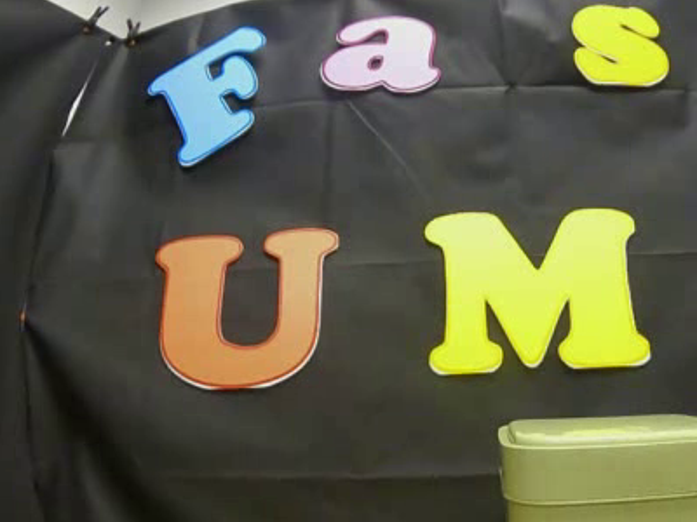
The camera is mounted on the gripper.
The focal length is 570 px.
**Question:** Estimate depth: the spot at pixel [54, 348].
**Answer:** 82.7cm

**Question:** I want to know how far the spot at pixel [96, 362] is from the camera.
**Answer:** 82.4cm

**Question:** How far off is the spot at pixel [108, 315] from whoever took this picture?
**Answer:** 86.4cm

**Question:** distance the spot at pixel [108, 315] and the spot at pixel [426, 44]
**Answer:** 77.0cm

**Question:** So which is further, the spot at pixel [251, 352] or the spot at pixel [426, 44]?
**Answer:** the spot at pixel [426, 44]

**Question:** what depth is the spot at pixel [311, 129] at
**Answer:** 95.7cm

